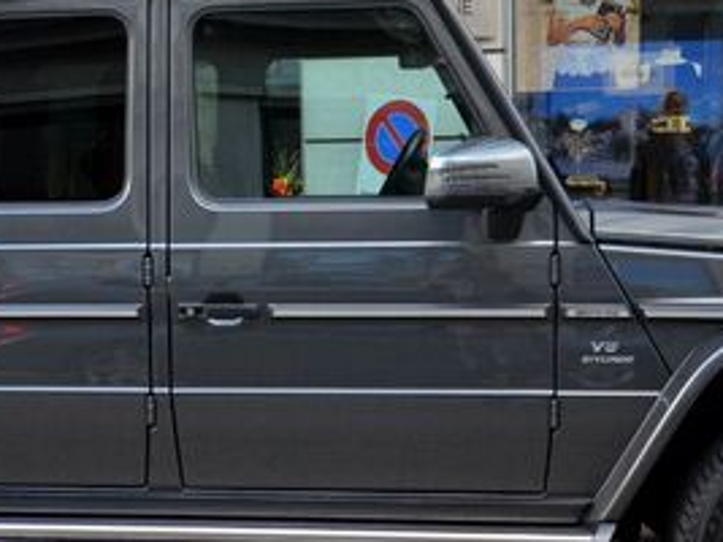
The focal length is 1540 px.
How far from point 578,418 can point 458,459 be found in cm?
36

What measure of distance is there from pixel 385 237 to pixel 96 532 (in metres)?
1.23

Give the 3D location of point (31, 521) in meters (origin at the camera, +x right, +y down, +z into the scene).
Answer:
(-1.00, 0.76, 4.61)

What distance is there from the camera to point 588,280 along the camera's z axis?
4457 millimetres

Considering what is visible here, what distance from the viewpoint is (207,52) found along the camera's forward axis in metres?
4.60

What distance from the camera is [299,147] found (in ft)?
15.0

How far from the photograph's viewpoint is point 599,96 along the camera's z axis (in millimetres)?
11426

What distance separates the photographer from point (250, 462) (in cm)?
457

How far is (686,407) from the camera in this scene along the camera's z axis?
173 inches

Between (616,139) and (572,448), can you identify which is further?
(616,139)

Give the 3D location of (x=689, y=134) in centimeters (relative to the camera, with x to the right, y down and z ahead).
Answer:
(233, -98, 1137)

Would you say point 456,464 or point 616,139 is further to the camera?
point 616,139

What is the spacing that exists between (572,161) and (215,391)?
7.32 metres

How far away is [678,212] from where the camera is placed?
4.86 metres

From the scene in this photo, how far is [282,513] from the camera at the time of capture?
15.0 ft

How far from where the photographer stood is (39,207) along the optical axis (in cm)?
458

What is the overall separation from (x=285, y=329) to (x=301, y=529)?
23.2 inches

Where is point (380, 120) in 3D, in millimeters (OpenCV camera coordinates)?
(53, -440, 4571)

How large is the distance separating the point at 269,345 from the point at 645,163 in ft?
23.9

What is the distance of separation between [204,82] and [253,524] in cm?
132
